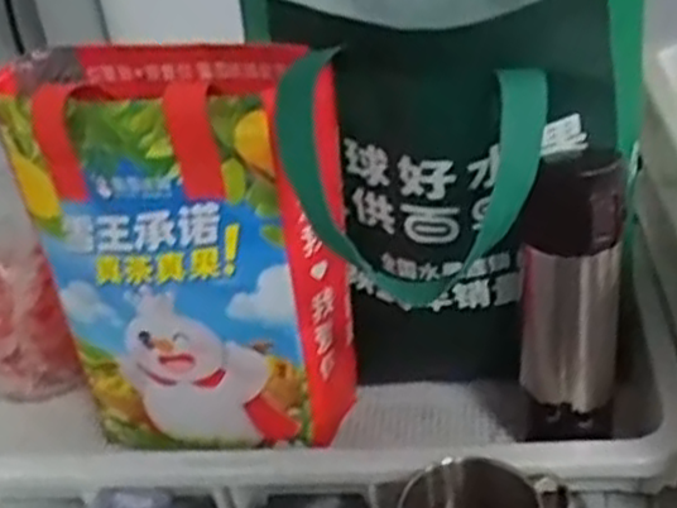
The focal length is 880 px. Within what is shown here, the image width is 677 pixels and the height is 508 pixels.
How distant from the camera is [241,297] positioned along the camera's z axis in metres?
0.555

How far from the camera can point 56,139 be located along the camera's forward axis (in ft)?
1.739

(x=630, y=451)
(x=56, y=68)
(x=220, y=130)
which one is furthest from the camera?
(x=56, y=68)

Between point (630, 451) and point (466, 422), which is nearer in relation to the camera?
point (630, 451)

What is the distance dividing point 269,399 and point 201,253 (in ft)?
0.407

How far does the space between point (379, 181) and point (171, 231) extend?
0.135m

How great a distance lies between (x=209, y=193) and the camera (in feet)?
1.710

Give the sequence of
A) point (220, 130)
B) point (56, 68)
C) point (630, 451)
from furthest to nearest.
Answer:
1. point (56, 68)
2. point (630, 451)
3. point (220, 130)

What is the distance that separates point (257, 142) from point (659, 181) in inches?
15.10

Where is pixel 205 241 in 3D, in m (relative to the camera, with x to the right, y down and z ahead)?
(-0.081, -0.007, 0.540)

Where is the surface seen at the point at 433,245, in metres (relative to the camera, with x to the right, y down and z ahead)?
(0.062, -0.005, 0.570)

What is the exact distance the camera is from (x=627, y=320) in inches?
26.23

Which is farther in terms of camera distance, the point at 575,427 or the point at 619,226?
the point at 575,427

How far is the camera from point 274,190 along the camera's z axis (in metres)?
0.514

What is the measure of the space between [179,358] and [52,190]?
137 millimetres

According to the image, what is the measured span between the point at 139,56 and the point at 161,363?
20.7cm

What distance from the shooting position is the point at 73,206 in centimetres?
55.4

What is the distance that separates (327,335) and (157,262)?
12.0 centimetres

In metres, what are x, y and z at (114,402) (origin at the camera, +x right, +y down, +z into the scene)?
(-0.165, 0.109, 0.657)

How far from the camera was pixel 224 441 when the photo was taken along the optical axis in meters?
0.635

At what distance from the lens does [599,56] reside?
526mm

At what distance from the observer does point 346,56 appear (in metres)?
0.515

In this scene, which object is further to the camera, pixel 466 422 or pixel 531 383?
pixel 466 422
